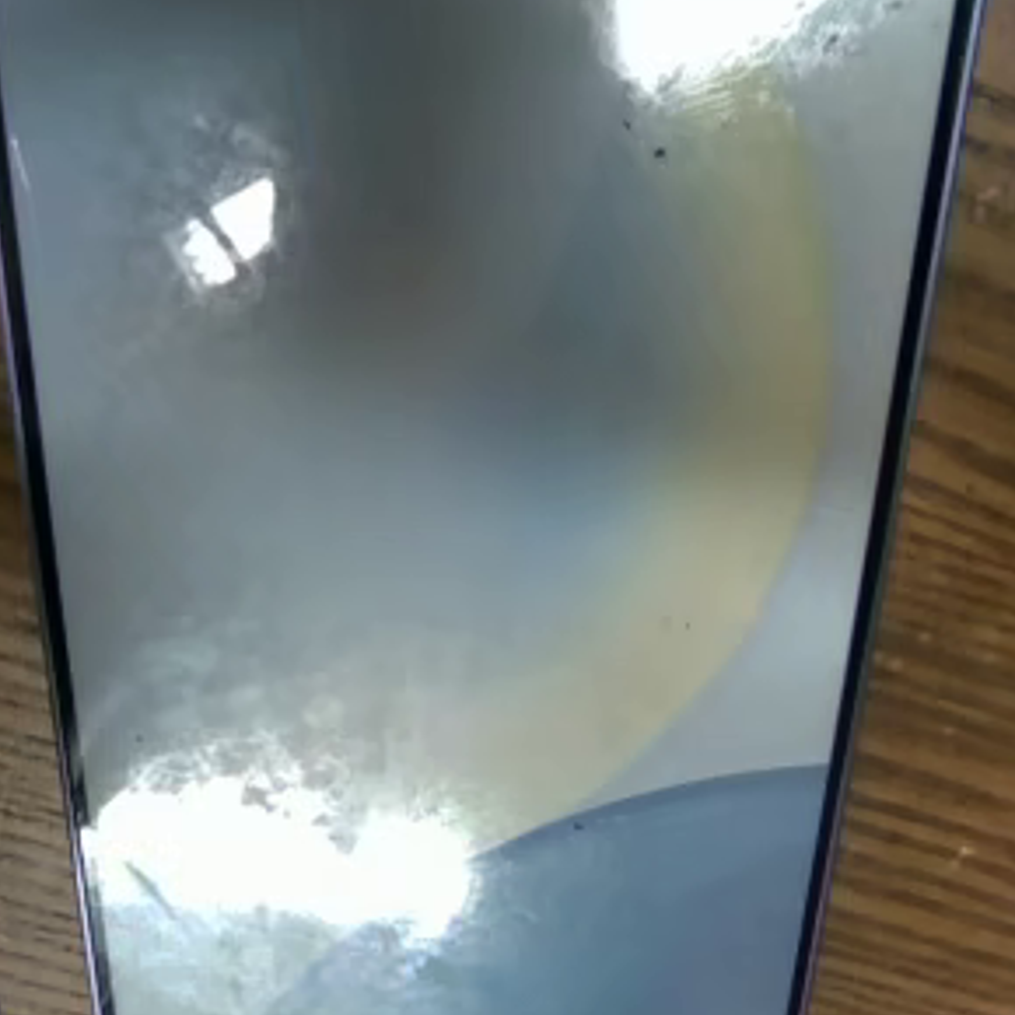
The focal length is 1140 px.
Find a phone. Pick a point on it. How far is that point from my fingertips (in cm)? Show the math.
Where the fingertips would meet: at (509, 979), depth ≈ 9.5 cm
Phone: at (467, 211), depth ≈ 9.0 cm
Forward = object depth − fingertip depth = 9.0 − 9.5 = -0.5 cm
Right of the fingertips ≈ -0.3 cm
Down from the fingertips ≈ -6.3 cm
Distance = √(forward² + right² + down²) = √((-0.5)² + (-0.3)² + (-6.3)²) = 6.3 cm
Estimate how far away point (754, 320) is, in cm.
9.5
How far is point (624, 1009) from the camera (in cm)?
12.2
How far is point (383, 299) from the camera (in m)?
0.093
